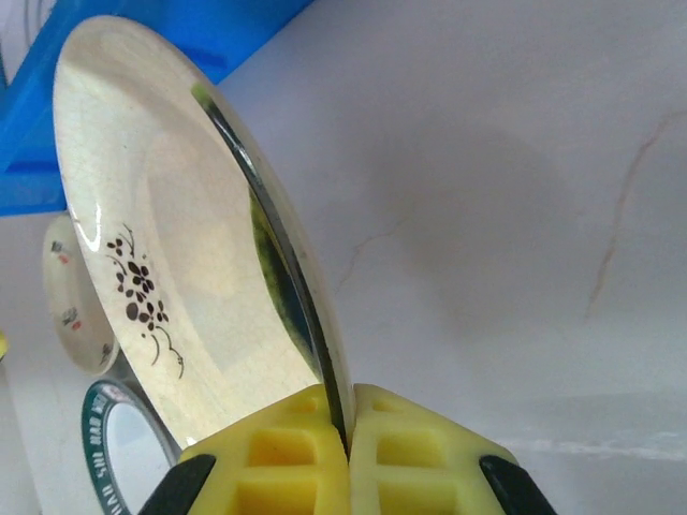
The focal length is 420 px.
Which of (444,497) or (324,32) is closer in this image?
(444,497)

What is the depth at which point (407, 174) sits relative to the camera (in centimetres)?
18.6

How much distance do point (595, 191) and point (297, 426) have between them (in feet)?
0.428

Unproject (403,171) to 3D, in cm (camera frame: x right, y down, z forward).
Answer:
(2.7, -3.8, 18.7)

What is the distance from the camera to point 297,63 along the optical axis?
214mm

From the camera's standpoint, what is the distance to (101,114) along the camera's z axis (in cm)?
13.0

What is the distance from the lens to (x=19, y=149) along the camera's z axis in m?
0.241

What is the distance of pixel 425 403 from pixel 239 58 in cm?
20.4

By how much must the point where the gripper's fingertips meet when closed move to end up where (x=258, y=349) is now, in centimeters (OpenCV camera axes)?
(-2.9, -0.3, 4.5)

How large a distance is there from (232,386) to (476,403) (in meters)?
0.104

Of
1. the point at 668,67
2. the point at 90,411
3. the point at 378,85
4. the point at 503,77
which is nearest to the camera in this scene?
the point at 668,67

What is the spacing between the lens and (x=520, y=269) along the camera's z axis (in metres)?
0.164

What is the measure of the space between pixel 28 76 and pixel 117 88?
97 millimetres

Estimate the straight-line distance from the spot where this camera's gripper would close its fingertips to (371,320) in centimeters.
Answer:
11.6

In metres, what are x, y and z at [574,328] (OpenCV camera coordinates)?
(0.086, 0.026, 0.155)

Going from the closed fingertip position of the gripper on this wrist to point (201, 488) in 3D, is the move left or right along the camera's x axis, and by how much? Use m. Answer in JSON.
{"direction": "left", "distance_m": 0.020}

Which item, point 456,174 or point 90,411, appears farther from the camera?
point 90,411

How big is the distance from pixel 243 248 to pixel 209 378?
0.207 feet

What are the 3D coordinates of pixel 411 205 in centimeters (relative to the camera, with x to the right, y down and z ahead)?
(3.1, -2.3, 18.7)

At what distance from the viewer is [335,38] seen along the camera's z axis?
0.198 meters

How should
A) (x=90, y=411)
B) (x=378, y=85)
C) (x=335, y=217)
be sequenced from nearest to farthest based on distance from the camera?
(x=378, y=85)
(x=335, y=217)
(x=90, y=411)

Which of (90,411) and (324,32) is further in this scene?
(90,411)

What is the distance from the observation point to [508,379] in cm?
17.2

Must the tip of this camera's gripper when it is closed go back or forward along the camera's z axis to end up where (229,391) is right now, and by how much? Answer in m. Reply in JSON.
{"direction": "forward", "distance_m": 0.061}

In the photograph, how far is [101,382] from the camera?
37.8 centimetres

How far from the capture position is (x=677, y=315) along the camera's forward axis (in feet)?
0.446

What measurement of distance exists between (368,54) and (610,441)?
184mm
